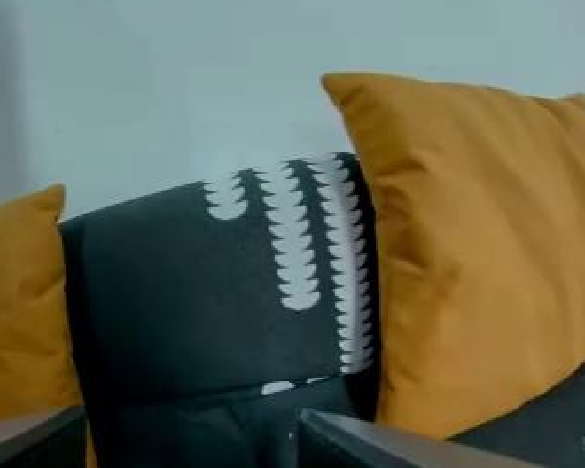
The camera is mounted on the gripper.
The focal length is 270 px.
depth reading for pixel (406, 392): 23.6 cm
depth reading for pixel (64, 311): 19.4 cm
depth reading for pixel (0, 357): 12.6 cm
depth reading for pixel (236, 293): 30.8 cm
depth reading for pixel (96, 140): 28.7 cm
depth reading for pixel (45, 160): 26.6 cm
